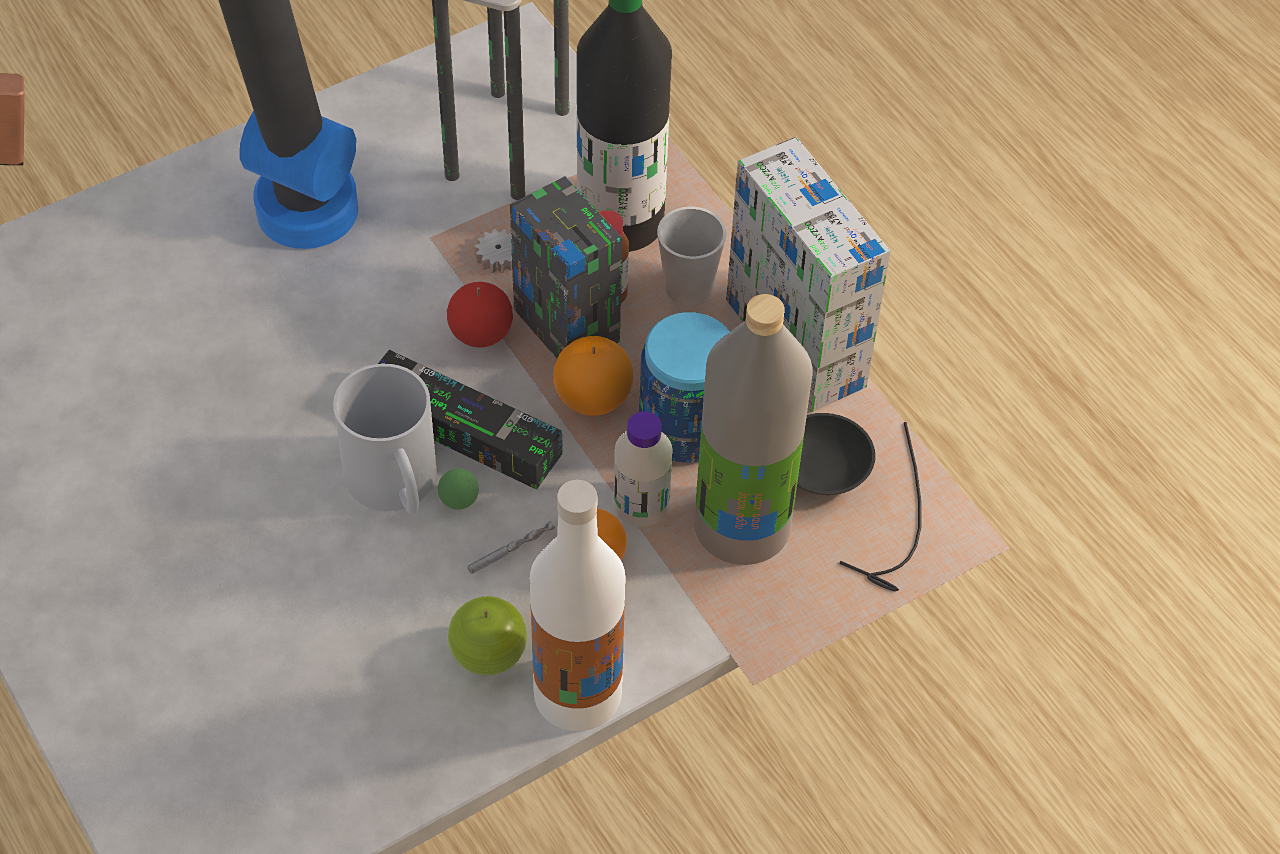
how much farther the surface at x=1231, y=23 is than the box at x=565, y=267: 1.36 m.
estimated depth of the mug at x=386, y=414: 2.02 m.
range to the surface at x=315, y=179: 2.10 m.
the surface at x=584, y=759–the box at x=565, y=267 distance: 0.81 m.
